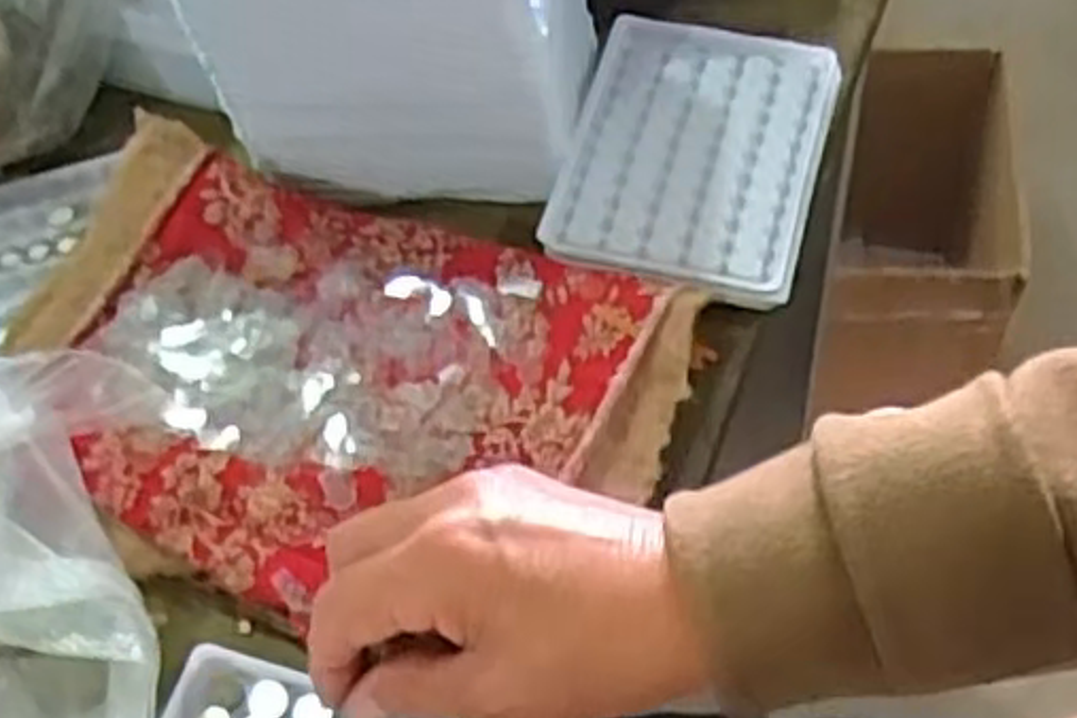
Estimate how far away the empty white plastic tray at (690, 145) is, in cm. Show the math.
Edges: (726, 30), (662, 281)
Physical size ≈ 10.1 cm
Apparent size = √((726 − 662)² + (281 − 30)²) = 259 px
Focal length ≈ 1260 px
Depth = focal length × physical size / apparent size = 1260 × 10.1 / 259 = 49.1 cm
